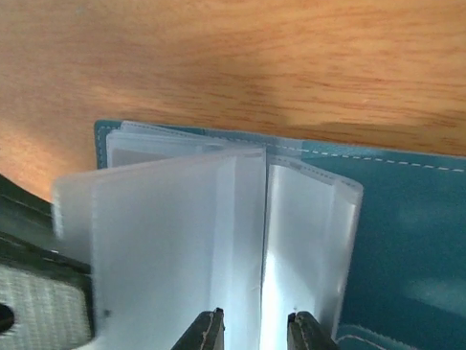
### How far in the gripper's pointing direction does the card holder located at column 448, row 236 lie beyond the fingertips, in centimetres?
1.3 centimetres

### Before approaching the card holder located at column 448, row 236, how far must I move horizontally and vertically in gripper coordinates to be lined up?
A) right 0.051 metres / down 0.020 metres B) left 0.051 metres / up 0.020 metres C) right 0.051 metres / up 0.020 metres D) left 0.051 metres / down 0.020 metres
C) right 0.051 metres / up 0.020 metres

